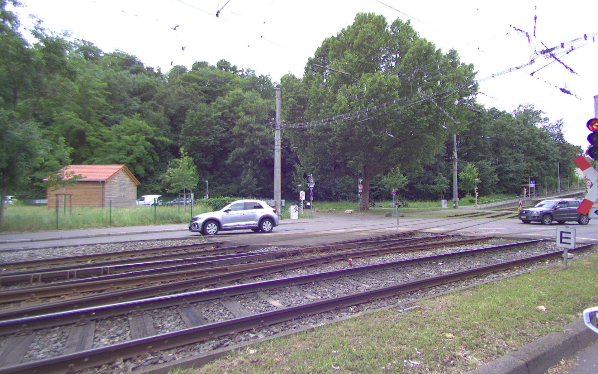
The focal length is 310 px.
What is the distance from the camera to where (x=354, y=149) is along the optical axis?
116ft

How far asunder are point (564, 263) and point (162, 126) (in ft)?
187

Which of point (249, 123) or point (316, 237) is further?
point (249, 123)

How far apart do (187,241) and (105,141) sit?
44644mm

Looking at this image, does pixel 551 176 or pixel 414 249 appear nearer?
pixel 414 249

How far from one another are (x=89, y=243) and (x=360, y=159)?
28551 mm

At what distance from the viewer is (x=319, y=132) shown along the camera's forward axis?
3564 cm

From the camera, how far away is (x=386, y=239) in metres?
12.0

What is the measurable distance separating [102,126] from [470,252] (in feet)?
191

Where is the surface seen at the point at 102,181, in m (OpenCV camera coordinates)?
(-19.69, -0.77, 30.42)

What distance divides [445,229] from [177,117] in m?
54.9

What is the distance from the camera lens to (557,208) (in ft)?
65.7

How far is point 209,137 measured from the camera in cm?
5001

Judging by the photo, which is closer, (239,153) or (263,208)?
(263,208)

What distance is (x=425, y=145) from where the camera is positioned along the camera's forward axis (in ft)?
134

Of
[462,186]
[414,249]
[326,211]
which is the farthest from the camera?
[462,186]

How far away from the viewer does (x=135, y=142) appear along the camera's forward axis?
1955 inches

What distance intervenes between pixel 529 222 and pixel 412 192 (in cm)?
4360

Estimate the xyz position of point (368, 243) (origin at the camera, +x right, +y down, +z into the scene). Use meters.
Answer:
(2.48, 1.94, 11.35)

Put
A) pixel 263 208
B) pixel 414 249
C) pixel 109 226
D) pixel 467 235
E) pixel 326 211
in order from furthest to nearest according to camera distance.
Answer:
1. pixel 326 211
2. pixel 109 226
3. pixel 263 208
4. pixel 467 235
5. pixel 414 249

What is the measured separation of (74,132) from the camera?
165 feet

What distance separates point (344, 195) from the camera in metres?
60.2

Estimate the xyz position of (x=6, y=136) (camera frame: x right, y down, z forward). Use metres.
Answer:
(-15.43, -2.67, 16.05)
